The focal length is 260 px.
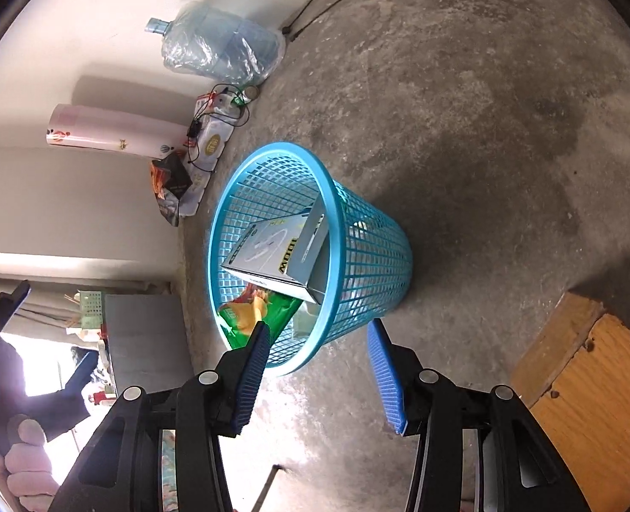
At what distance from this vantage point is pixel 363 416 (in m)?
0.398

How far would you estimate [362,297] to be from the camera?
0.802 feet

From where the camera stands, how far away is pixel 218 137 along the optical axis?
2.766ft

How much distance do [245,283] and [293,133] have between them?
40.8 centimetres

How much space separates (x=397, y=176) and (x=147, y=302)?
1181 mm

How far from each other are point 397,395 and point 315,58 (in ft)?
2.509

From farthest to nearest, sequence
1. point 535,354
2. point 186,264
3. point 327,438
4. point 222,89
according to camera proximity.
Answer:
point 186,264 → point 222,89 → point 327,438 → point 535,354

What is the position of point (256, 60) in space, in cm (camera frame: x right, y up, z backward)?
(-19.8, 64.6, -66.3)

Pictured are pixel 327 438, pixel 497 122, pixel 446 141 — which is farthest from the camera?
pixel 327 438

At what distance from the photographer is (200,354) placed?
955 mm

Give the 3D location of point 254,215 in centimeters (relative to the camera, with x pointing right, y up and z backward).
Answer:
(-9.0, 6.1, -37.4)

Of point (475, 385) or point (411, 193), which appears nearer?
point (475, 385)

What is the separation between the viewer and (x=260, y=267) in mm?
274

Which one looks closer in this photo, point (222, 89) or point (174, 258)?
point (222, 89)

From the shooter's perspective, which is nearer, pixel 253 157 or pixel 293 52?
pixel 253 157

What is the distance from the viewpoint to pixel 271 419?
1.945 feet

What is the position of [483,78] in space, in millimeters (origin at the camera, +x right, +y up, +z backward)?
(262, 283, -270)

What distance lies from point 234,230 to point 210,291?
96 mm

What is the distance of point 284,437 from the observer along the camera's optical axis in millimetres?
551

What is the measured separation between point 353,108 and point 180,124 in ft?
3.024

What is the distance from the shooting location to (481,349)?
0.907 feet

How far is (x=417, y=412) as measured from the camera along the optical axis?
0.213 feet

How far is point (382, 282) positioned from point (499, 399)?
22.0cm
